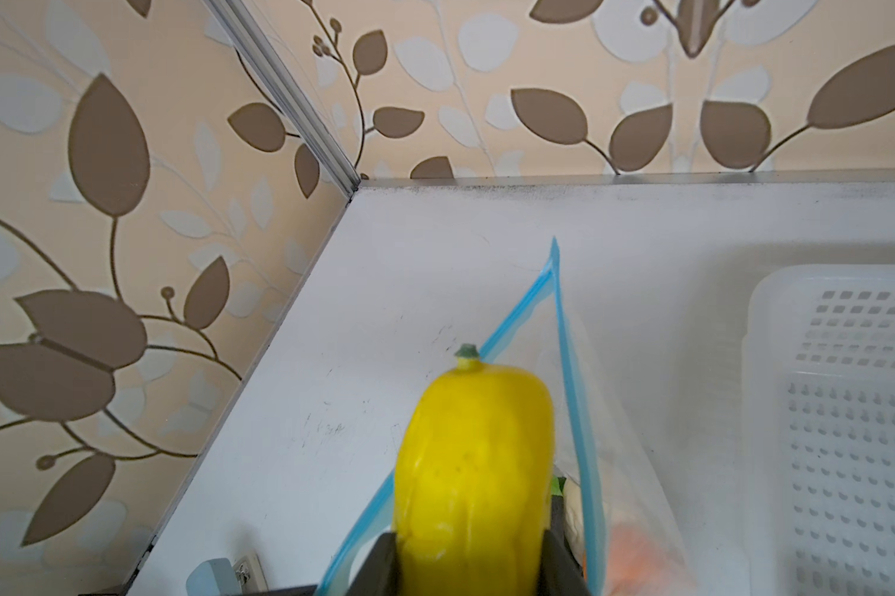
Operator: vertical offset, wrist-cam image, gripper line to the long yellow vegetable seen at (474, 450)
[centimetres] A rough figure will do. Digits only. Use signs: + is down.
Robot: -3
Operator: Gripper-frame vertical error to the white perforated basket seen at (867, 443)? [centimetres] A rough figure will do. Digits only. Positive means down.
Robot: 14
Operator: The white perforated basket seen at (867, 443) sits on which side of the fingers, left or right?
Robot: right
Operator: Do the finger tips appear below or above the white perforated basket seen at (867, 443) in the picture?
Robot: below
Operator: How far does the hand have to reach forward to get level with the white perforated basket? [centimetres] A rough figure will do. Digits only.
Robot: 18
